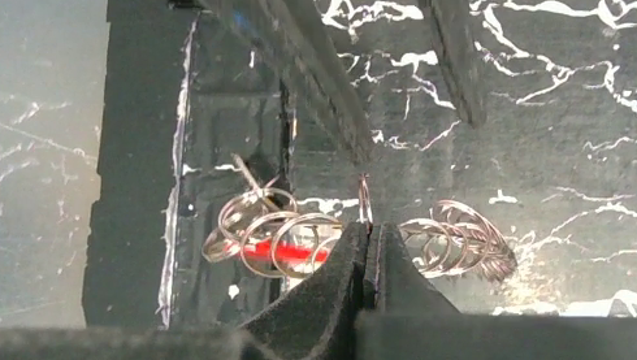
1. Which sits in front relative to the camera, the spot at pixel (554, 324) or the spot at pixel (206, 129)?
the spot at pixel (554, 324)
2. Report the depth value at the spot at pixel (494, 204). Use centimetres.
33.4 centimeters
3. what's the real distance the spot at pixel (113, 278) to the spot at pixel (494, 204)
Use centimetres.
24.0 centimeters
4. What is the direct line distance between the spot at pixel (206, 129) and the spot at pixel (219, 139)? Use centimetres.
1.1 centimeters
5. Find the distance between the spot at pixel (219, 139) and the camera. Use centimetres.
37.7 centimeters
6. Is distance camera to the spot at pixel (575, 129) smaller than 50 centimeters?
yes
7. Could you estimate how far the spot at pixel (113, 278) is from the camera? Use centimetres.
37.1 centimeters
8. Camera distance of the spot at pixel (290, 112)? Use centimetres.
37.1 centimeters
